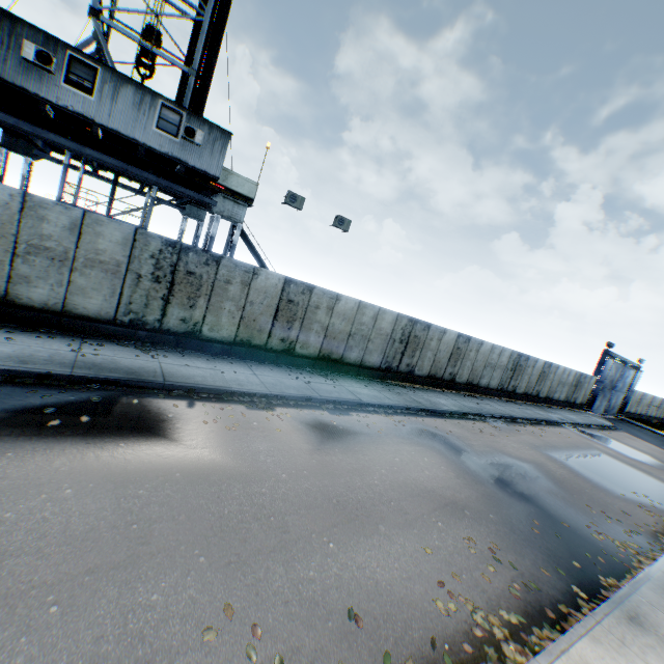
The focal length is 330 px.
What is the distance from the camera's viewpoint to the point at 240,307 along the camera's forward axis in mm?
11812

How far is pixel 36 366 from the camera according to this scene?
707 cm

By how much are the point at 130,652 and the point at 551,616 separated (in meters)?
5.87

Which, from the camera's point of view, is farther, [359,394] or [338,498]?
[359,394]

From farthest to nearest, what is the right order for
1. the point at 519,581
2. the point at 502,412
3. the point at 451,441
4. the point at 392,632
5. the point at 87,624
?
the point at 502,412 → the point at 451,441 → the point at 519,581 → the point at 392,632 → the point at 87,624

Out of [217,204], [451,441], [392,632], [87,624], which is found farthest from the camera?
[217,204]

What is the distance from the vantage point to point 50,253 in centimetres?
878

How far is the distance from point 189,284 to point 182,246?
121 cm

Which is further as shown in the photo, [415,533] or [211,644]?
[415,533]

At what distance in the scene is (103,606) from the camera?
11.0ft

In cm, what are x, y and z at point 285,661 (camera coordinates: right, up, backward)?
(-47, -337, -340)

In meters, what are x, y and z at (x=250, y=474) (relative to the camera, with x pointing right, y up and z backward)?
(-1.52, -2.66, -6.18)

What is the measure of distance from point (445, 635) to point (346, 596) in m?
1.35

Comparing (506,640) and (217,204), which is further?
(217,204)

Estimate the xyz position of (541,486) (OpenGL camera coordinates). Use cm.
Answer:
(647, -477, -1027)

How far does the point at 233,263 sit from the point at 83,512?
8382 mm

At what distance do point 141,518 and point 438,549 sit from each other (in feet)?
15.9

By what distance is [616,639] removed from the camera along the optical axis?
4.87 metres

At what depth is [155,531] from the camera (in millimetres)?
4371

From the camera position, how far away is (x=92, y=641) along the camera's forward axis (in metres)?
3.05

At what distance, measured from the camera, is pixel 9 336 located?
8.03m

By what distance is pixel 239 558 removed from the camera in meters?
4.38

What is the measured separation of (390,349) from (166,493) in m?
12.5
